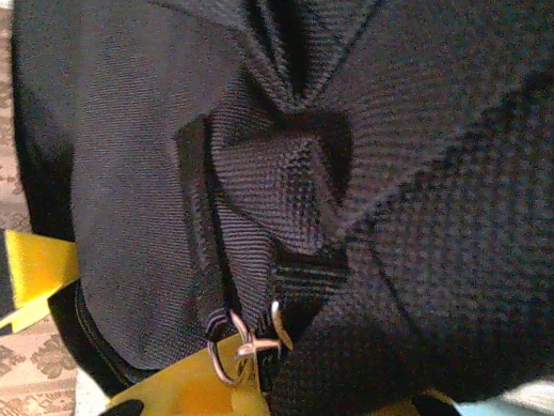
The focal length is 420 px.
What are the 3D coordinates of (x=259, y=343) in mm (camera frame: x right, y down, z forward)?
(-3, 26, 81)

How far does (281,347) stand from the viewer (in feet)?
0.259

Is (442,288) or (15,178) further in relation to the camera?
(15,178)

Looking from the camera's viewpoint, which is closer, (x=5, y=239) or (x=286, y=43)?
(x=286, y=43)

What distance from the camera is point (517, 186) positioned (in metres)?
0.044

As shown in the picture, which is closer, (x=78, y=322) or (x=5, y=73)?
(x=78, y=322)

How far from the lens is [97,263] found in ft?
0.582

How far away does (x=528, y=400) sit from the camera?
0.389ft

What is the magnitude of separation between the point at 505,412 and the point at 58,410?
28.82 inches

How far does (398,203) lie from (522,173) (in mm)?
15

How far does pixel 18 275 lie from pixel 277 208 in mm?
155

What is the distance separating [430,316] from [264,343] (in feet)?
0.129

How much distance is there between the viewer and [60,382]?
673 mm

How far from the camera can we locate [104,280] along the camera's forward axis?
17.2cm

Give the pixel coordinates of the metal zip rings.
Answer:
[246,345]

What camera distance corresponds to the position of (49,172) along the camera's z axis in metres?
0.235

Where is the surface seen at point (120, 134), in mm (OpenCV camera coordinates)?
(-63, -30, 165)

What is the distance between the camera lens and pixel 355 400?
0.192 feet
